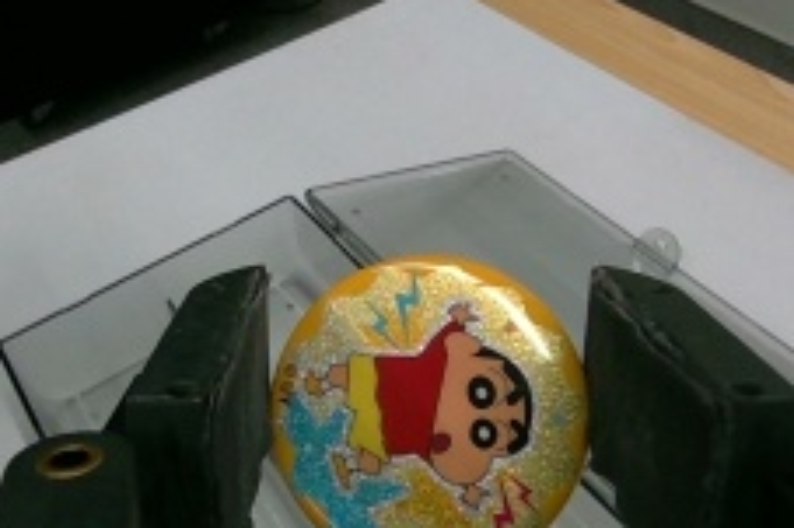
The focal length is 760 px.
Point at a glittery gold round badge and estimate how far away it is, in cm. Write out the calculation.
Position in the image: (428, 389)
Edge pixels: (274, 416), (585, 416)
Span in pixels = 585 - 274 = 311 px
Actual span ~ 3.6 cm
Depth = focal length * actual span / span in pixels = 760 * 3.6 / 311 = 8.8 cm
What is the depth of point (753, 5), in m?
1.395
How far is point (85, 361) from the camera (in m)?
0.287
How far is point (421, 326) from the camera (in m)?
0.088
